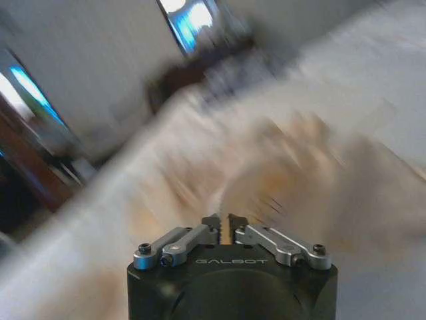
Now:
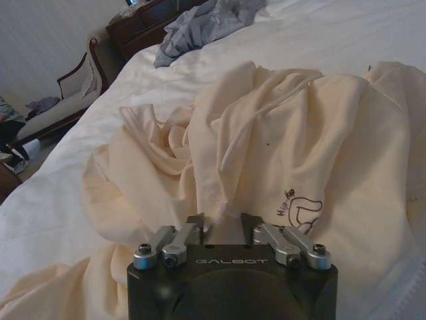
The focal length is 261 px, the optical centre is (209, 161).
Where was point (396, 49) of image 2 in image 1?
[387, 121]
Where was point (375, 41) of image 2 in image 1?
[375, 111]
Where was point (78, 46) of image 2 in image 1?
[133, 82]
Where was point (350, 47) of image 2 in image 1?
[355, 113]
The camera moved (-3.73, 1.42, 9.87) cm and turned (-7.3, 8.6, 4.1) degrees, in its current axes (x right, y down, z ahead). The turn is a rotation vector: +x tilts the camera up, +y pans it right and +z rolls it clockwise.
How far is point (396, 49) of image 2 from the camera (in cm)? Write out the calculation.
Same point in image 1: (387, 121)
Lens distortion: small
With the camera's turn undone = (387, 121) rotated by (7.3, -8.6, -4.1) degrees = (335, 80)
Shift in x = 335 - 396 = -61 px
Pixels from centre = 335 - 209 = 126 px
Depth = (focal length * move right - pixels from centre * move ahead) / shift = (261 * (-3.73) - 126 * 9.87) / (-61) = (-973.53 - 1243.62) / (-61) = -2217.15 / (-61) = 36.3 cm
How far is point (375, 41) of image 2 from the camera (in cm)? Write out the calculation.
Same point in image 1: (375, 111)
Lens distortion: small
With the camera's turn undone = (375, 111) rotated by (7.3, -8.6, -4.1) degrees = (324, 71)
Shift in x = 324 - 375 = -51 px
Pixels from centre = 324 - 209 = 115 px
Depth = (focal length * move right - pixels from centre * move ahead) / shift = (261 * (-3.73) - 115 * 9.87) / (-51) = (-973.53 - 1135.05) / (-51) = -2108.58 / (-51) = 41.3 cm
